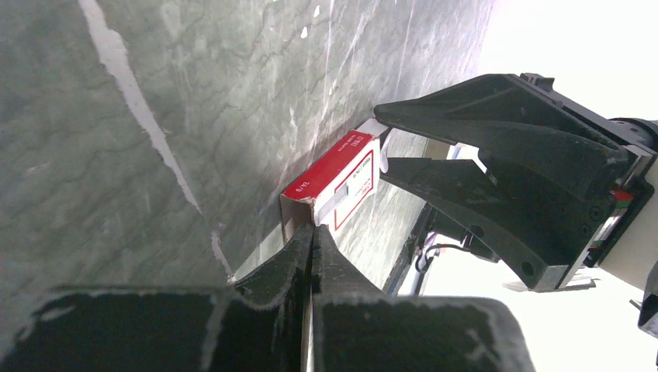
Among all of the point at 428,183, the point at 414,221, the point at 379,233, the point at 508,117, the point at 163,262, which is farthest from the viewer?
the point at 414,221

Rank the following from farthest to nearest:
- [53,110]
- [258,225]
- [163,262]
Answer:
[258,225] → [163,262] → [53,110]

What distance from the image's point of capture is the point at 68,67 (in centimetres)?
6.3

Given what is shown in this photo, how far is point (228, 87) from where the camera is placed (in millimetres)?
101

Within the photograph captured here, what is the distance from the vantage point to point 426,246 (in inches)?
22.35

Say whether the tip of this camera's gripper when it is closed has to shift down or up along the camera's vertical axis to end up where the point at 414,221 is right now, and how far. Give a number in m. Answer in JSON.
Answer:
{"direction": "down", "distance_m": 0.032}

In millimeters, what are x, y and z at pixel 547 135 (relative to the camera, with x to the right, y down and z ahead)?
(97, -23, 147)

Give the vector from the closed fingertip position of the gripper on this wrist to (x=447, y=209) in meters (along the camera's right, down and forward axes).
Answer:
(0.077, -0.005, 0.049)

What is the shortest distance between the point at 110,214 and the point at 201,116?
0.04 metres

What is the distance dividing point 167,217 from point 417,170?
0.16 metres

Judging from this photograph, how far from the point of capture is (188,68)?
3.39 inches

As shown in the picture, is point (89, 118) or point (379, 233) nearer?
point (89, 118)

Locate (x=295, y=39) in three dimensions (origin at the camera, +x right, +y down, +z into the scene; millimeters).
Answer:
(-12, -54, 121)

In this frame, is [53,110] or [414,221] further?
[414,221]

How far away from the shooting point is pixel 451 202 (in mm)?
195

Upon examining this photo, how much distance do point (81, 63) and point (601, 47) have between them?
713mm

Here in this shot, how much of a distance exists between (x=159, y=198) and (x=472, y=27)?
0.46 meters

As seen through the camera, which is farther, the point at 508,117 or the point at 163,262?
the point at 508,117

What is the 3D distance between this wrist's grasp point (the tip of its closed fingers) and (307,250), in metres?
0.04

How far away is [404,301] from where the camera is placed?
3.4 centimetres

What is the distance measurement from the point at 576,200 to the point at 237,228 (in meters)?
0.15

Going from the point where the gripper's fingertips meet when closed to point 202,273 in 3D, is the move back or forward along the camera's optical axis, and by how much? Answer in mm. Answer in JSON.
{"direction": "back", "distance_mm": 33}

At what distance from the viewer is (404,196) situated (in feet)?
1.26

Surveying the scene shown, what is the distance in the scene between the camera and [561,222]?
16.3 centimetres

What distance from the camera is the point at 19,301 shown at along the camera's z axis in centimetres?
6.9

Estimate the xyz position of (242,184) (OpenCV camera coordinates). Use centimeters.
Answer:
(-3.1, -0.1, 12.1)
